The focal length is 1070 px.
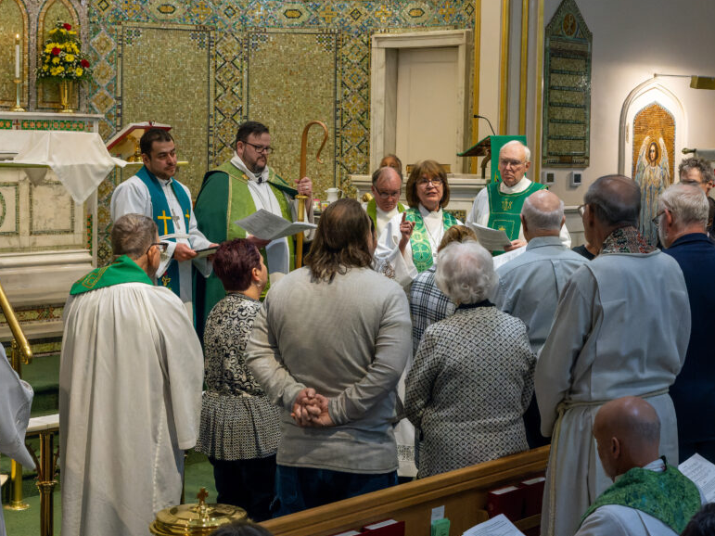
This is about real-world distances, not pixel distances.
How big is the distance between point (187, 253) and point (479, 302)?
2.81 m

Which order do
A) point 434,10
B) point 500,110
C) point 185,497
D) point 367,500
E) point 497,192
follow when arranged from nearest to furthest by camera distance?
point 367,500 → point 185,497 → point 497,192 → point 500,110 → point 434,10

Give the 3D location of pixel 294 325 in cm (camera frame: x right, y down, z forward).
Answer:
(-21, 19, 366)

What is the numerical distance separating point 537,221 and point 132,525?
199cm

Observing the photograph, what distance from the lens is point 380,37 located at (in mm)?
11840

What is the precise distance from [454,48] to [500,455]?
853 centimetres

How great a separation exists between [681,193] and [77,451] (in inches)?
102

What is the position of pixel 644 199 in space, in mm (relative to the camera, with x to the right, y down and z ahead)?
(2985, -712, 11014)

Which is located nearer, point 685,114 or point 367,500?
point 367,500

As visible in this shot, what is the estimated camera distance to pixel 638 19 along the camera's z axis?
436 inches

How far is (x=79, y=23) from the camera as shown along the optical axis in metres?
11.4

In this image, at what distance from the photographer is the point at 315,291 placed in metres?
3.64

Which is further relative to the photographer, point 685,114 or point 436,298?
point 685,114

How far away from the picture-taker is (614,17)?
35.4 ft

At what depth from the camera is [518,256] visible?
4.25 m

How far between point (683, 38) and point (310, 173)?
4.36 meters

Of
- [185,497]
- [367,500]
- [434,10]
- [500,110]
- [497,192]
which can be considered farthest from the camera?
[434,10]

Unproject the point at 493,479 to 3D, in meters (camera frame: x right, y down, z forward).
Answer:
(0.45, 0.70, 3.52)

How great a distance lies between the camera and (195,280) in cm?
679

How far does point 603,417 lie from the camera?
2672 millimetres

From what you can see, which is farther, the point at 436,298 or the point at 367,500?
the point at 436,298

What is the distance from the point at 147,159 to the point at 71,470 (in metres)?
2.61

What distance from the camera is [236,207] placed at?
6919 mm
